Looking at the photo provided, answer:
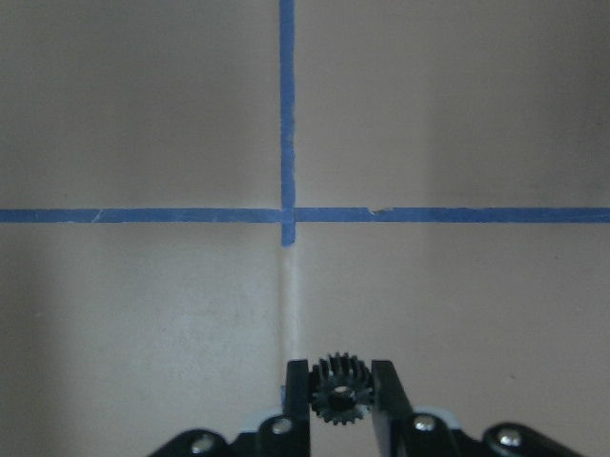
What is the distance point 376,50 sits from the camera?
292mm

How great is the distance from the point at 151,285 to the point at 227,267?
5.9 centimetres

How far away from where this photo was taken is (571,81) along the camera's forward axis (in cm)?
28.2

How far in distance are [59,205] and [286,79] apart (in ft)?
0.618

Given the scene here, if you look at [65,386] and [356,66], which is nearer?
[356,66]

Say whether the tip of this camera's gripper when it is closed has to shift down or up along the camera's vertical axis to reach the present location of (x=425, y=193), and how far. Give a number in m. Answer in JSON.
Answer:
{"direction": "up", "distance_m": 0.081}

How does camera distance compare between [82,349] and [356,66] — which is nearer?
[356,66]

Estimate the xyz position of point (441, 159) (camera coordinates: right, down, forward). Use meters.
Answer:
(0.089, -0.046, 0.294)

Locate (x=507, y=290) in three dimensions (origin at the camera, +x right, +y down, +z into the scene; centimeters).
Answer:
(13.5, 4.2, 29.7)

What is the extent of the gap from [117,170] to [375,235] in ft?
0.616

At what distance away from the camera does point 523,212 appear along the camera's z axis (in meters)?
0.292

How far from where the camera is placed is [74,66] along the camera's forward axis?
313 mm

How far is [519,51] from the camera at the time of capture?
0.283m

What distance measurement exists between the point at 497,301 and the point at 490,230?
0.158 ft

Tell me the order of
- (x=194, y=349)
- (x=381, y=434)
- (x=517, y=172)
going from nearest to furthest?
1. (x=381, y=434)
2. (x=517, y=172)
3. (x=194, y=349)

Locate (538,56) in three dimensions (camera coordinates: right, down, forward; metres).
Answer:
(0.148, -0.110, 0.283)

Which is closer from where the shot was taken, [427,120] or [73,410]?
[427,120]

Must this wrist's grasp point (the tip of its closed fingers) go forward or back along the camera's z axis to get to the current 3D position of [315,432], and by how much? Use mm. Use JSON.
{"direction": "back", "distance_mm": 50}

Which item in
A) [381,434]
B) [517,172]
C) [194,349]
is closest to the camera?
[381,434]

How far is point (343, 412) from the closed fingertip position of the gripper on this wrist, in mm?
30

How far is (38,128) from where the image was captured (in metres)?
0.320

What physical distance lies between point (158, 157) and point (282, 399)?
0.194 meters

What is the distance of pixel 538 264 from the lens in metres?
0.294

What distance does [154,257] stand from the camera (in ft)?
1.048

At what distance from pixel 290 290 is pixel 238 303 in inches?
1.51

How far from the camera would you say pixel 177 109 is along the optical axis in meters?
0.309

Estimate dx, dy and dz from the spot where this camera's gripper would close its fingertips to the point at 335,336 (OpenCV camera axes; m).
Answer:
(0.008, 0.018, 0.151)
